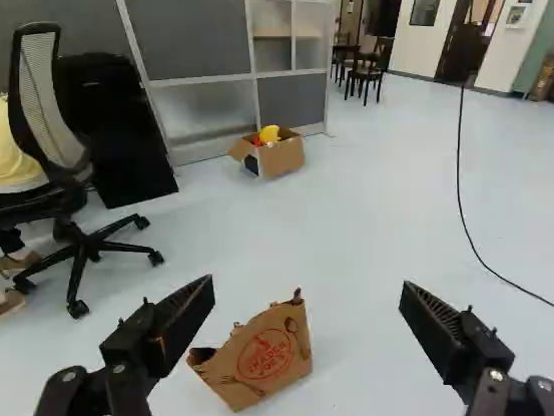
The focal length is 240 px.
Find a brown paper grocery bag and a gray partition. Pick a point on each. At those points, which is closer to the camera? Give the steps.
Brown paper grocery bag: at (262, 360), depth: about 77.2 cm
Gray partition: at (187, 35), depth: about 160.5 cm
Compare the depths: 77.2 < 160.5
Closer to the camera: brown paper grocery bag
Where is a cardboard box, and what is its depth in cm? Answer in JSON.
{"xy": [283, 157], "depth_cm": 196.8}
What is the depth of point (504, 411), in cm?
9.0
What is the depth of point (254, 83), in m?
2.102
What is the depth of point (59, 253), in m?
1.172
